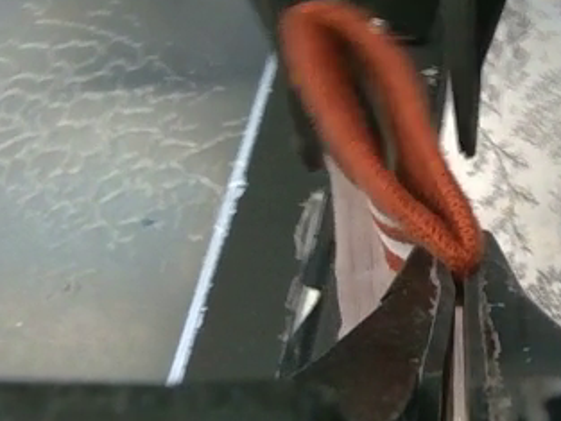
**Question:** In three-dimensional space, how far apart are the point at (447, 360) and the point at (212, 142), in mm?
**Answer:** about 477mm

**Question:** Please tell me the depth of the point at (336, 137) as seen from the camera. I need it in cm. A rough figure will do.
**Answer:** about 13cm

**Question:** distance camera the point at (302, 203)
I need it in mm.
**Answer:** about 504mm

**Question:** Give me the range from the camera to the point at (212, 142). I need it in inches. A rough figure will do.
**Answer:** about 22in

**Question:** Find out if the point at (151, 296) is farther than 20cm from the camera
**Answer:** yep

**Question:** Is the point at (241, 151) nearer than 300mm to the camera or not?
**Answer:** nope

